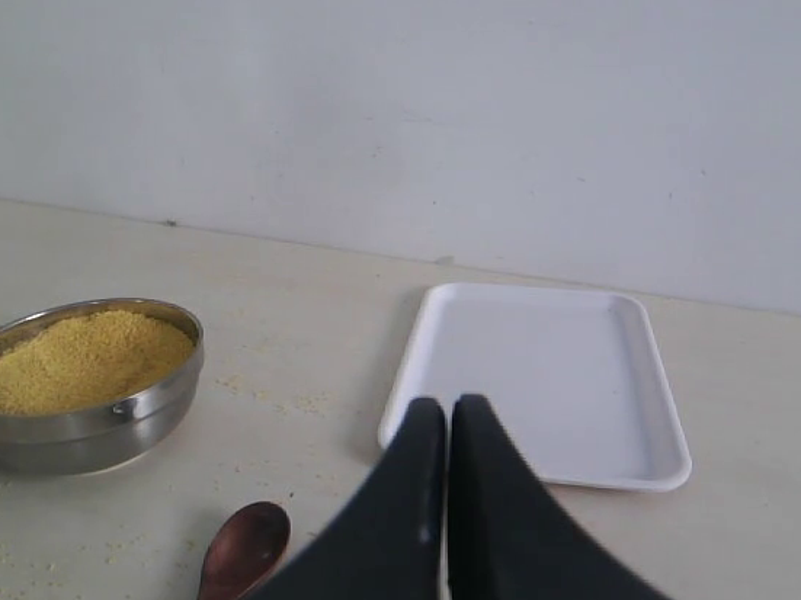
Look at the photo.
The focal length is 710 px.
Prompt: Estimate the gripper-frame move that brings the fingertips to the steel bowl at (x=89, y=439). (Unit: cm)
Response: 19.7 left, 16.1 down, 23.8 forward

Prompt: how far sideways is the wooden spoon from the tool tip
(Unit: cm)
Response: 10.5 left

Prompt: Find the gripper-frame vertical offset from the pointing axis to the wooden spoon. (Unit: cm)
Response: 20.1 down

